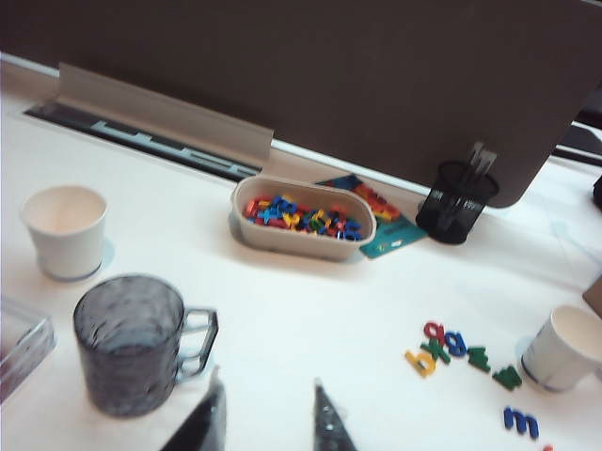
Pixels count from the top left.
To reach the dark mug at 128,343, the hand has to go left.
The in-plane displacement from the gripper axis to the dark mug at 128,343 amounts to 15.8 cm left and 21.6 cm down.
